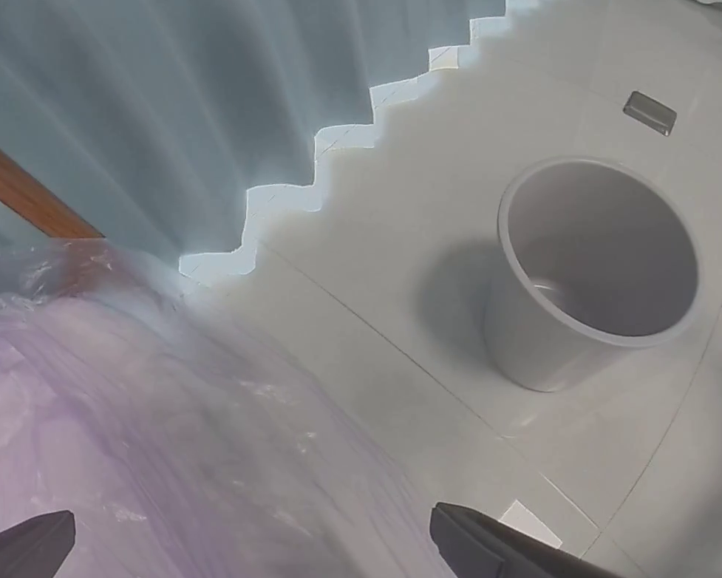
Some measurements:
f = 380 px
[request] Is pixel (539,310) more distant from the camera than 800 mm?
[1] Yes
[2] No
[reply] [2]
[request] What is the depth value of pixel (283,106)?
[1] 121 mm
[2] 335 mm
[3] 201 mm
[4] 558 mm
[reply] [4]
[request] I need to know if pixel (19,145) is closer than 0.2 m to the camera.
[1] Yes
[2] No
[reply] [2]
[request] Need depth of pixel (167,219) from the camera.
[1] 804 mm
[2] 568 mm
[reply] [2]
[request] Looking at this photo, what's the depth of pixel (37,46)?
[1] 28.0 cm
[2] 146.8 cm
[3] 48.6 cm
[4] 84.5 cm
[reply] [1]
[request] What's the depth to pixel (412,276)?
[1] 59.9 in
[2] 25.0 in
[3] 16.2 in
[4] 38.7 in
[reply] [2]
